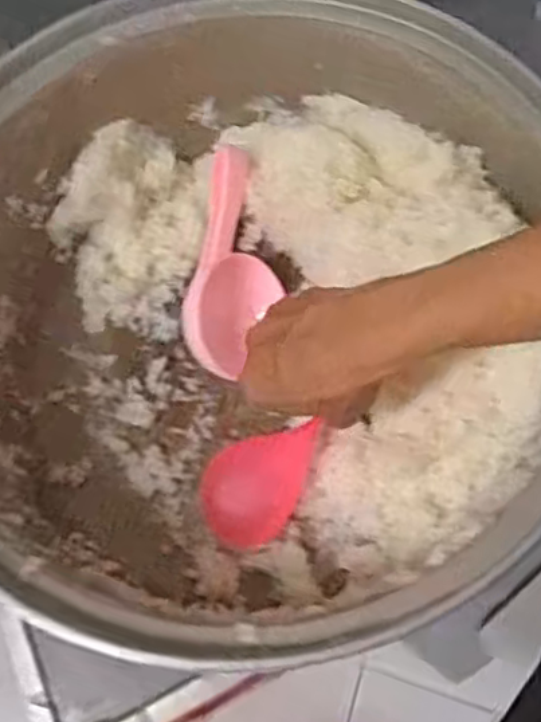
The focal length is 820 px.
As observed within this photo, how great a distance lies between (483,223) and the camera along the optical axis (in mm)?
570

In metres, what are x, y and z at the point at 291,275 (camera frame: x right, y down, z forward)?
(0.020, -0.079, 0.724)

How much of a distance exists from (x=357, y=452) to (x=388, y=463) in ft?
0.084

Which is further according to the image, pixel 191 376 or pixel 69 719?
pixel 191 376

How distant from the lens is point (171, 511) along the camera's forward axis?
2.080 feet

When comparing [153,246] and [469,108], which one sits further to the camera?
[153,246]

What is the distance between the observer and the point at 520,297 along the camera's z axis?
424 mm

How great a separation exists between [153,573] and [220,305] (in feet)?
0.635

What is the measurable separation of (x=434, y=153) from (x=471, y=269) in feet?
0.684

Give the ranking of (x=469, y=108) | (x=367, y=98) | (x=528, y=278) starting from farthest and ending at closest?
(x=367, y=98) → (x=469, y=108) → (x=528, y=278)

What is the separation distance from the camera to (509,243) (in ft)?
1.419

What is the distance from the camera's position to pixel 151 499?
63.7 cm

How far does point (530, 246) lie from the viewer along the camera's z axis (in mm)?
424

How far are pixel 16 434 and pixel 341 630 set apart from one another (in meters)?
0.310

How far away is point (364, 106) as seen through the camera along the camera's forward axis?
2.201 feet

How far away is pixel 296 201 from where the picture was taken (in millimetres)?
673

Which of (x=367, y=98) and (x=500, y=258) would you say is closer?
(x=500, y=258)

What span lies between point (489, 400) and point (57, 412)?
0.331m

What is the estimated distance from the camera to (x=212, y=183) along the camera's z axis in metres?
0.719

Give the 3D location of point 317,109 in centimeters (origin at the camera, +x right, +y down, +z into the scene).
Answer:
(4.1, -22.1, 68.7)

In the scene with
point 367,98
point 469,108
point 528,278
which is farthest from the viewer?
point 367,98

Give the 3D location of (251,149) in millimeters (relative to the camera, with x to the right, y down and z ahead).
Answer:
(-16, -188, 701)

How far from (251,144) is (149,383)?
221mm
